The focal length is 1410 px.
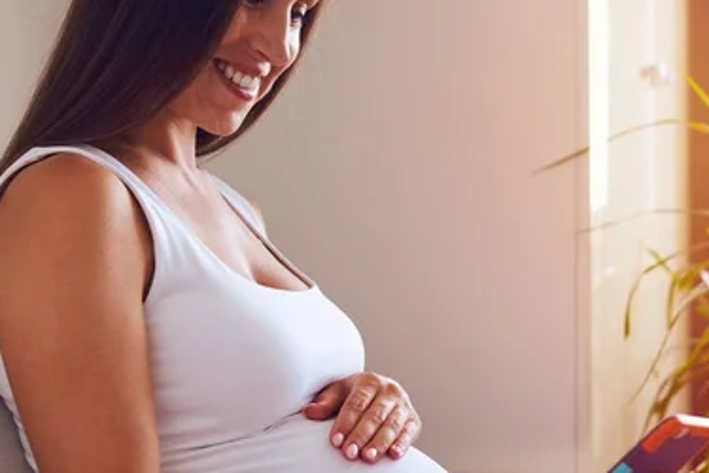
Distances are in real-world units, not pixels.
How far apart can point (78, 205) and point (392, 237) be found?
1.01 metres

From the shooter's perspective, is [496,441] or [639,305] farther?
[639,305]

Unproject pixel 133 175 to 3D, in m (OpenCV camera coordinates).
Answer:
(-0.20, -0.05, 1.27)

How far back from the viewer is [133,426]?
1091 mm

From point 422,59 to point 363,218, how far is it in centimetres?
25

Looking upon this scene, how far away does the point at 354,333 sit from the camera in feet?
4.93

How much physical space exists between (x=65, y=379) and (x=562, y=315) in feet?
3.62

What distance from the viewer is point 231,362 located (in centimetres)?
123

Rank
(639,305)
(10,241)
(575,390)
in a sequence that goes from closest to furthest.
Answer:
1. (10,241)
2. (575,390)
3. (639,305)

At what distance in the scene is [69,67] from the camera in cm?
132

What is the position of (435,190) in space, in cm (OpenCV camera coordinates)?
(12, -7, 212)

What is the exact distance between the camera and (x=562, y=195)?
2.07m

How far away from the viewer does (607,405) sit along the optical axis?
2.20m

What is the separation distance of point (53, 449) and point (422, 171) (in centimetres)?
113

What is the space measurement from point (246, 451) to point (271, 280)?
10.0 inches

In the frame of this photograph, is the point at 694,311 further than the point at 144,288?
Yes

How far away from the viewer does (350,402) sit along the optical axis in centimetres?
133

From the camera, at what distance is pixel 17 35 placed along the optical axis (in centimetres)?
184

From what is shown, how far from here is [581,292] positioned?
205cm

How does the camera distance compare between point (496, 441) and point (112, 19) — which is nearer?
point (112, 19)

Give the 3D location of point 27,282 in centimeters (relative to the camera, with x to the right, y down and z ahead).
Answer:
(-26, 4, 112)

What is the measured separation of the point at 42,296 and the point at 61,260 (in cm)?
3

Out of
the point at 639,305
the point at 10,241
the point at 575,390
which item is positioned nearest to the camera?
the point at 10,241
